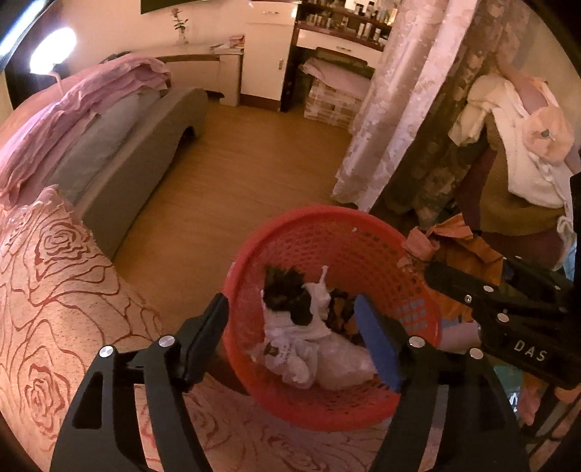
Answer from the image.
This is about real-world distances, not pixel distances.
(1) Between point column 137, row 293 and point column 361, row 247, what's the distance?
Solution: 25.4 cm.
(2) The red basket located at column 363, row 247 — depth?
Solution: 23.9 cm.
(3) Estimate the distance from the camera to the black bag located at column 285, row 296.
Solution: 21.2 cm.
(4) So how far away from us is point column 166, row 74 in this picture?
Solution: 70.2 cm.
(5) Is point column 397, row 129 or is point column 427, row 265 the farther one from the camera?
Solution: Point column 397, row 129.
